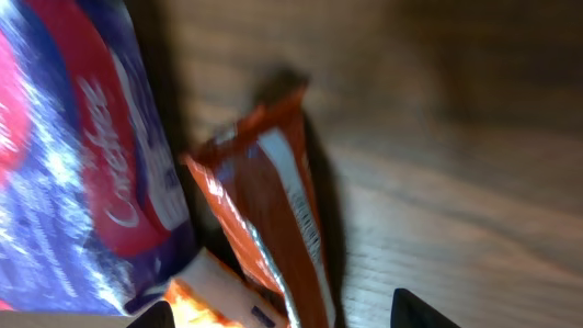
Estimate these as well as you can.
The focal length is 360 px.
Query: pointing at the red-orange packet located at (248, 166): required horizontal and vertical move
(in centimeters)
Result: Roughly 0.9 cm left and 3.0 cm up.
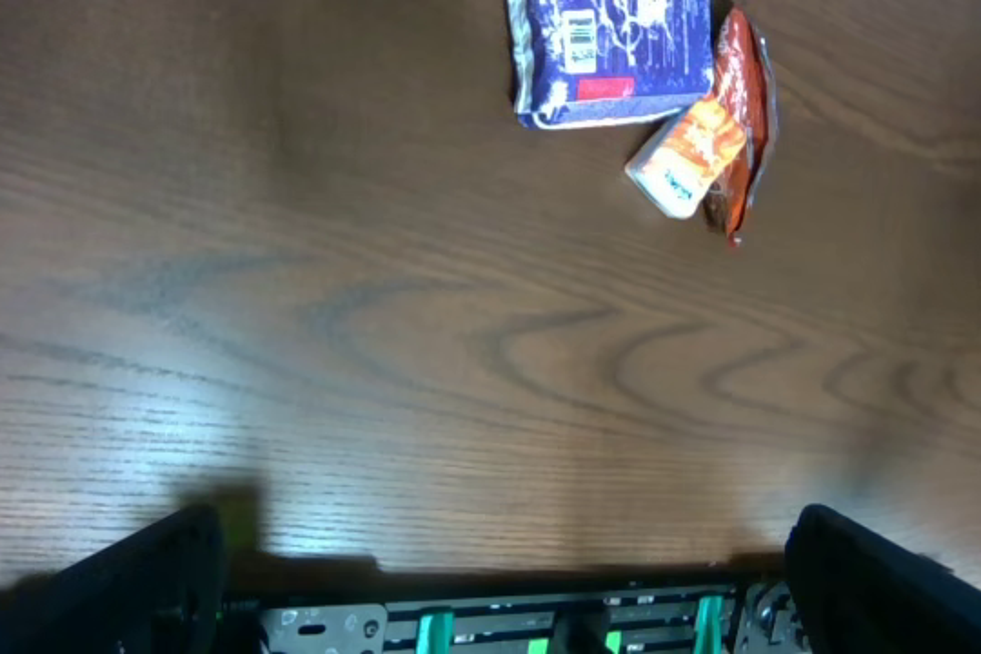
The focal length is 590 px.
Query: pointing at the purple packet located at (614, 55): required horizontal and vertical move
(in centimeters)
Result: Roughly 6.6 cm right and 6.4 cm up.
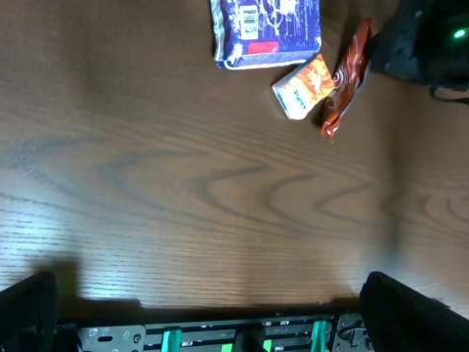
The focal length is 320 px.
Query: pointing at the long orange-red wrapper located at (348, 77): required horizontal and vertical move
(in centimeters)
Result: Roughly 19.0 cm right and 0.4 cm up.
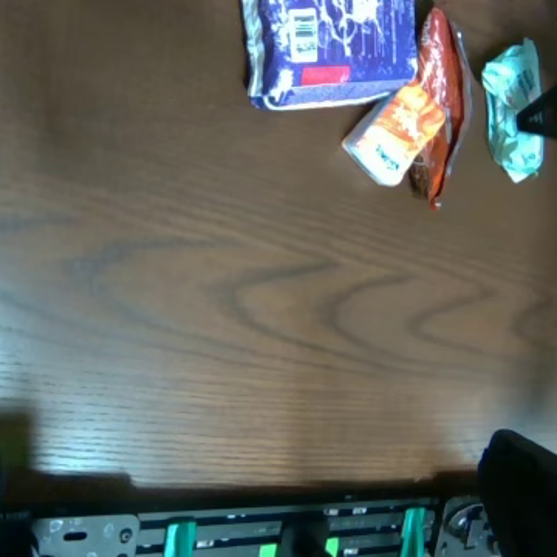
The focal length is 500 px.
Query: pointing at the barcode located at (305, 30): required horizontal and vertical move
(in centimeters)
Result: Roughly 4.6 cm right and 7.5 cm up.
